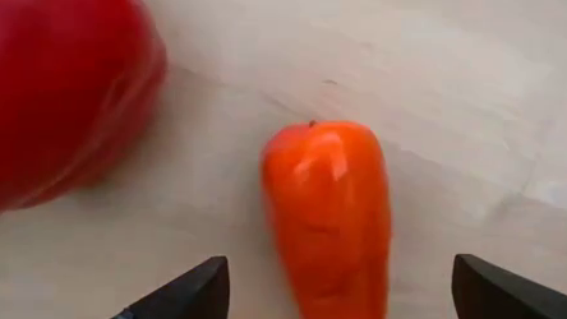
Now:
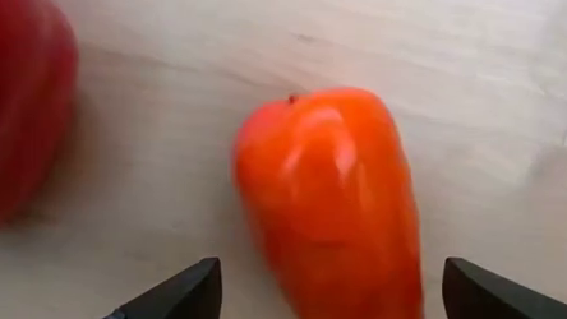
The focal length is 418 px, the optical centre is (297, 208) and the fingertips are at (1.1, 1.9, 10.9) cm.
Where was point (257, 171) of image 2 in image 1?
[278, 170]
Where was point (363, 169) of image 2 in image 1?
[354, 181]
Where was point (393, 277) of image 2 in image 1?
[365, 262]
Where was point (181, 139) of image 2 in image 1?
[226, 141]
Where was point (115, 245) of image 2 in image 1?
[164, 214]
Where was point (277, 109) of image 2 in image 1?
[299, 129]
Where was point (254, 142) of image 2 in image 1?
[278, 150]
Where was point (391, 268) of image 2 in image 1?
[363, 258]
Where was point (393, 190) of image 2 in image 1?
[375, 201]
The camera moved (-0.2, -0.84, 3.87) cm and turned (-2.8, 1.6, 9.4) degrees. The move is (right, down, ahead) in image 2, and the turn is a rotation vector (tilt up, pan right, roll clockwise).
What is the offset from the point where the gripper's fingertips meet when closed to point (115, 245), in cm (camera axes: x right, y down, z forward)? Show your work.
Same point in image 1: (164, 214)
Lens distortion: small
Without the rotation = (164, 214) rotated by (2.8, -1.6, -9.4) degrees = (152, 216)
Parallax in x = 152 - 115 = 37 px
Pixels from centre = 152 - 297 = -145 px
Depth = (focal length * move right - pixels from centre * move ahead) / parallax = (418 * (-0.2) - (-145) * 3.87) / 37 = (-83.6 - (-561.15)) / 37 = 477.55 / 37 = 12.9 cm
Right of the camera = (x - centre x) * depth / focal length = (115 - 297) * 12.9 / 418 = -5.6 cm
Down from the camera = (y - centre y) * depth / focal length = (245 - 208) * 12.9 / 418 = 1.1 cm
From the fingertips = (right, down, depth) - fingertips = (-5.6, 1.1, 12.9) - (1.1, 1.9, 10.9) = (-6.7, -0.8, 2.0) cm
Would closing now pinch that exact spot? no
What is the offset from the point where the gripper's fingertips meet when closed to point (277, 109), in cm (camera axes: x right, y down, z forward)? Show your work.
Same point in image 1: (299, 129)
Lens distortion: small
Without the rotation = (299, 129) rotated by (2.8, -1.6, -9.4) degrees = (273, 109)
Parallax in x = 273 - 277 = -4 px, too small to triangulate
Depth by eye ~ 11.2 cm
Right of the camera = (x - centre x) * depth / focal length = (277 - 297) * 11.2 / 418 = -0.5 cm
Down from the camera = (y - centre y) * depth / focal length = (109 - 208) * 11.2 / 418 = -2.7 cm
From the fingertips = (right, down, depth) - fingertips = (-0.5, -2.7, 11.2) - (1.1, 1.9, 10.9) = (-1.6, -4.6, 0.3) cm
Would closing now pinch that exact spot? no
